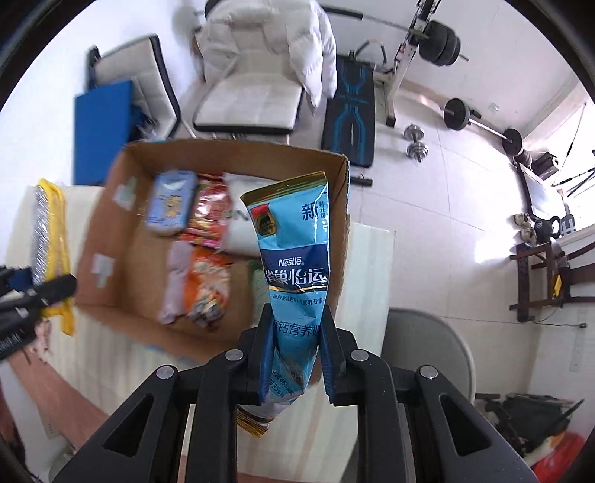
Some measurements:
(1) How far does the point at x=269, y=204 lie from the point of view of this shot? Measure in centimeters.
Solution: About 9.2 cm
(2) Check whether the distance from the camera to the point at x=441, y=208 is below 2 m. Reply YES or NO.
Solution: YES
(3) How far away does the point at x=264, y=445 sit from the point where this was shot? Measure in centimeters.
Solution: About 26.1 cm
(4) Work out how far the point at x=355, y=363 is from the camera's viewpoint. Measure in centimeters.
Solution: About 7.2 cm
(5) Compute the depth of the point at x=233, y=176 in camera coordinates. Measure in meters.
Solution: About 0.302 m
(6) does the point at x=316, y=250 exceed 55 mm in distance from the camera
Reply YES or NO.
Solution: YES
